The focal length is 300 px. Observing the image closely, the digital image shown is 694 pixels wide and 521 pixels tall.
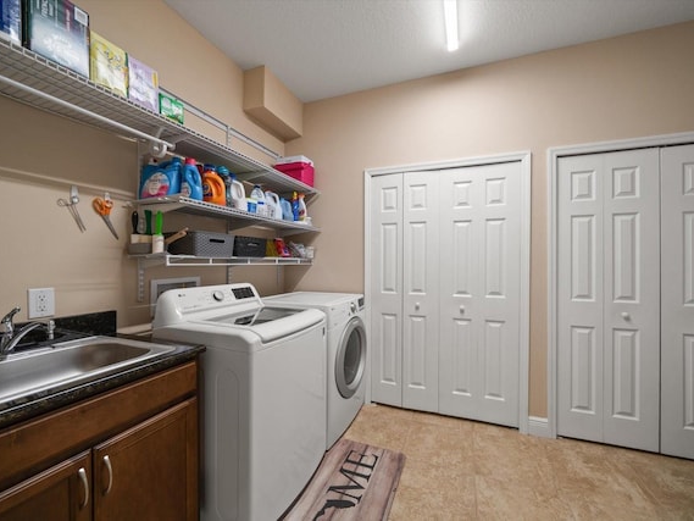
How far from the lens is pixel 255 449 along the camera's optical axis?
126 centimetres

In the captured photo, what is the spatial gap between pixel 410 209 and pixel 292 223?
98 centimetres

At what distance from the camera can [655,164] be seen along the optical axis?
1.85m

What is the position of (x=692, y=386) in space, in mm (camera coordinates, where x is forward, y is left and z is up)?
(1771, -2177, -791)

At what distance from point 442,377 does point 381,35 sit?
8.40 ft

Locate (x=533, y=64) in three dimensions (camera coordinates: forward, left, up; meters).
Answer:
(2.14, -1.38, 1.45)

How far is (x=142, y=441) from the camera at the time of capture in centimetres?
106

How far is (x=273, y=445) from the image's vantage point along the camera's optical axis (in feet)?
4.46

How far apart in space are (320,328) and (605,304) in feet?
6.37

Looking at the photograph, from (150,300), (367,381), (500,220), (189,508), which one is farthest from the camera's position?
(367,381)

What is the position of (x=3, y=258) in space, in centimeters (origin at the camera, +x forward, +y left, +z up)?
(124, 133, 1)

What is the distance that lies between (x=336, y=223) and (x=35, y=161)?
189 centimetres

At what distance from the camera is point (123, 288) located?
64.5 inches

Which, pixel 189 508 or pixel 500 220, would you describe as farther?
pixel 500 220

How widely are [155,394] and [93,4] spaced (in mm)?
1810

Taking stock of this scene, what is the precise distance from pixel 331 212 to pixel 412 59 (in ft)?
4.52

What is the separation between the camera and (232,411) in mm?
1286

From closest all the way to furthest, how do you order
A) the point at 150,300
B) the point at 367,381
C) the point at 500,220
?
the point at 150,300
the point at 500,220
the point at 367,381

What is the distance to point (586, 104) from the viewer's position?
79.3 inches

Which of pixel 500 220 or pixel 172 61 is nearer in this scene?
pixel 172 61

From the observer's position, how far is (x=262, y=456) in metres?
1.30

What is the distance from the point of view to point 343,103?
2.76 metres
